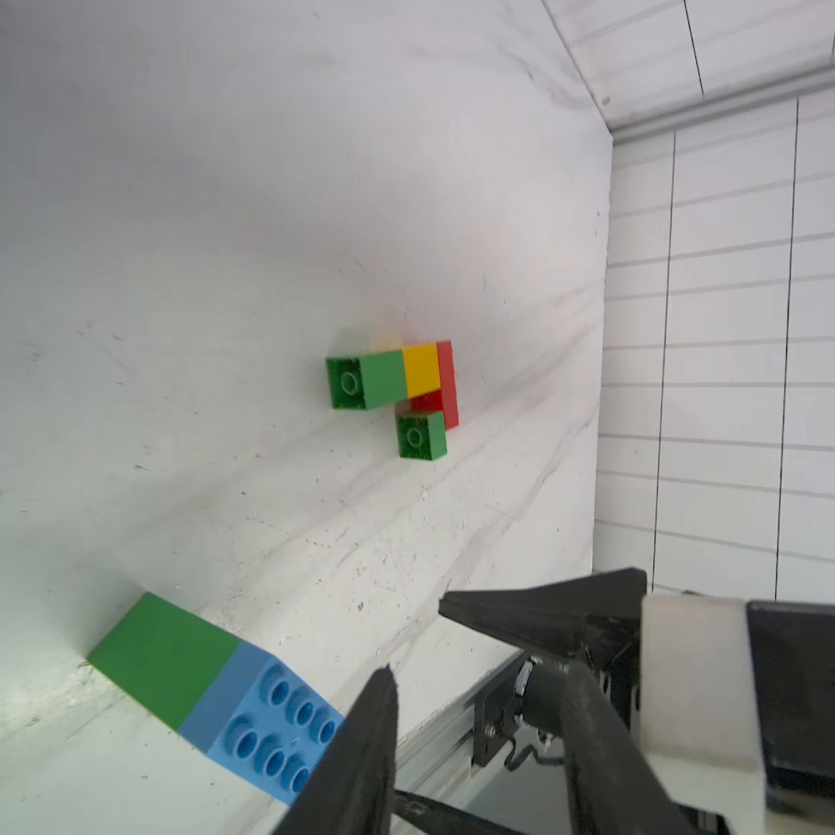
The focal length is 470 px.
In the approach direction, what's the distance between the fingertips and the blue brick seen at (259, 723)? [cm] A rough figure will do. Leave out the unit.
4
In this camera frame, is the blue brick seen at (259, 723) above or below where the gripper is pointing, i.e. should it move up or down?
down
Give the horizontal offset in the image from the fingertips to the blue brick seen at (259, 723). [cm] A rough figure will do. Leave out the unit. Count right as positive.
-7
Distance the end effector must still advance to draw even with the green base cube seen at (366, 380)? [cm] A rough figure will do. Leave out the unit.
20
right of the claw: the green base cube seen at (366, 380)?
no
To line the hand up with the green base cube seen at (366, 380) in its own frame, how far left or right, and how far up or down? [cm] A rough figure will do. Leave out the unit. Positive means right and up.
(-6, -2)
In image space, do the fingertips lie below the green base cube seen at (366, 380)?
yes
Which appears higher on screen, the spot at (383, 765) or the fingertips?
the fingertips
